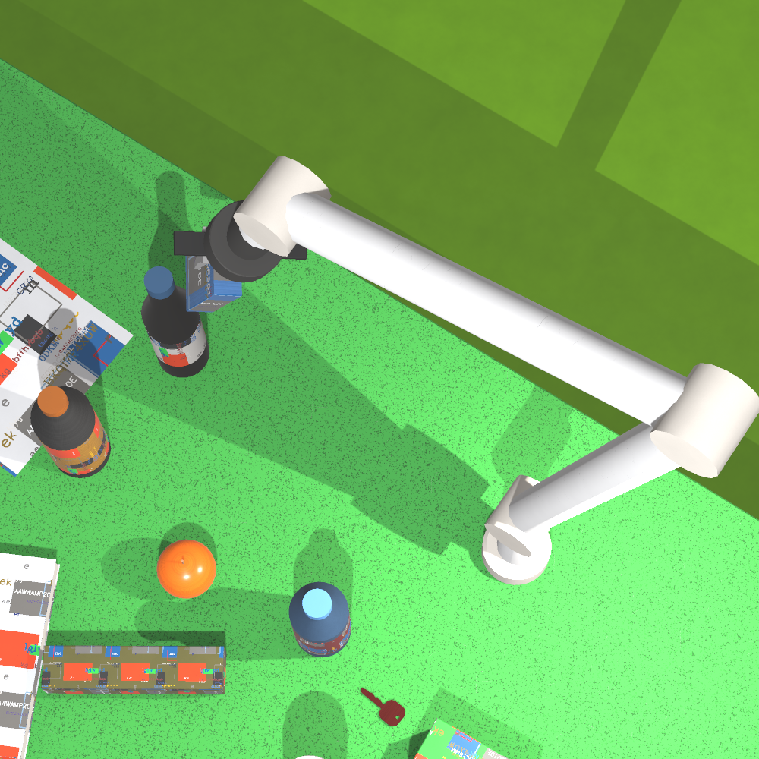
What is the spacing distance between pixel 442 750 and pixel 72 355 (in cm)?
62.2

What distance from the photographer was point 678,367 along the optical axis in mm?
3132

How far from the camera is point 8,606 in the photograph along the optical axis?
6.661ft

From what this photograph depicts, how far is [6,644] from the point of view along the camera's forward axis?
6.619ft

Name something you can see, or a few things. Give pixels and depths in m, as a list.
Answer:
- box (133, 669): 1.996 m
- key (387, 709): 2.014 m

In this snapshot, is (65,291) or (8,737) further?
(65,291)

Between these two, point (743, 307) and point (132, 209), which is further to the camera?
point (743, 307)

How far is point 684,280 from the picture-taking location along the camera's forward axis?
3180mm

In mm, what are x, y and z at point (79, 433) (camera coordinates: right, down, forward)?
(-316, 57, 1975)

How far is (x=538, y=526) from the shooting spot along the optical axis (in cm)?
182.6

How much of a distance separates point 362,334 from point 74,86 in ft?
4.43

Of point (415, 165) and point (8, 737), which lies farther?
point (415, 165)

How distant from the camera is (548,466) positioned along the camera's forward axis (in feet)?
6.88

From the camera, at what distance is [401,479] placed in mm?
2096

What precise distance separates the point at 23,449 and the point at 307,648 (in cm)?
39.9

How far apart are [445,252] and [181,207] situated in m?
1.06

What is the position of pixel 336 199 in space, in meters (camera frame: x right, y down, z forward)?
(-0.074, -0.311, 3.234)

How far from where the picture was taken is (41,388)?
2.13 meters
